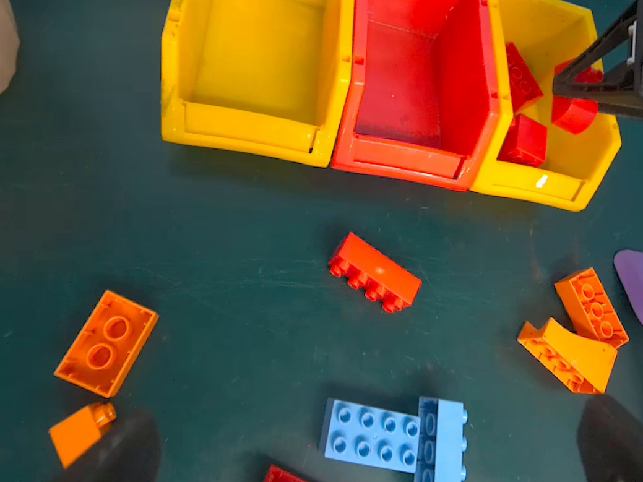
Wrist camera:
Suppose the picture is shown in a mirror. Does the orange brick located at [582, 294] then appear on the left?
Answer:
yes
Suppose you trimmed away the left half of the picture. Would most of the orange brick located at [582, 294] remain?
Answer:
yes
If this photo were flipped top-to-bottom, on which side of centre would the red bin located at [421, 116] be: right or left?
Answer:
right
